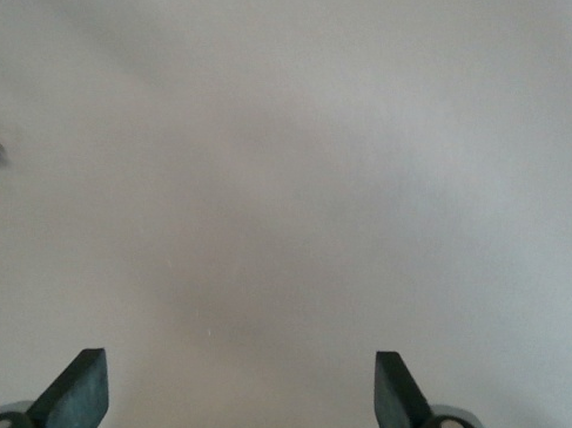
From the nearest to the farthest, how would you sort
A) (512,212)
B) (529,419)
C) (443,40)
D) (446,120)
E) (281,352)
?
(443,40) < (446,120) < (512,212) < (281,352) < (529,419)

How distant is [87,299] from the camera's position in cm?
41.5

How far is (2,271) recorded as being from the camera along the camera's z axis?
392 mm

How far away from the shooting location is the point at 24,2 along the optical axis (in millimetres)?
307

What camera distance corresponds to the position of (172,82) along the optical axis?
1.123 feet

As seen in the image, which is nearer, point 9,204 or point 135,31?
point 135,31

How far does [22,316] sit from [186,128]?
239 millimetres

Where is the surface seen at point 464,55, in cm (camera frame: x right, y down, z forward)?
(14.1, -12.5, 36.1)

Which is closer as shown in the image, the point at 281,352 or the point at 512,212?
the point at 512,212

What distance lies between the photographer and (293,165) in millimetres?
383

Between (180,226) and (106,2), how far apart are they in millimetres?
184

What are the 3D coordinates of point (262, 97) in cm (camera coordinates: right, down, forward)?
(-1.9, -9.1, 35.5)

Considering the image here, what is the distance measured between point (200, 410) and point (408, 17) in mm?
433

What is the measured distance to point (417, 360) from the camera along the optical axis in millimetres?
496

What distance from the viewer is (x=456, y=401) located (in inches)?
20.91

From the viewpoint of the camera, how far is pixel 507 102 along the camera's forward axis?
0.382 metres

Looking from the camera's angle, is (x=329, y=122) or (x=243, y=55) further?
(x=329, y=122)

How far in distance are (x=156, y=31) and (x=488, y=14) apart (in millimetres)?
251

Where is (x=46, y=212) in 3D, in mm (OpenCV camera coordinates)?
(-202, -1, 375)

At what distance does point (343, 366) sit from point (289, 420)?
94mm

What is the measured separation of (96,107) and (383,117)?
228mm

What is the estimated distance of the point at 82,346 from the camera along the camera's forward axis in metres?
0.437

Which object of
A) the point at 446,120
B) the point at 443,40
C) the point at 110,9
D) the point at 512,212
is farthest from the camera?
the point at 512,212
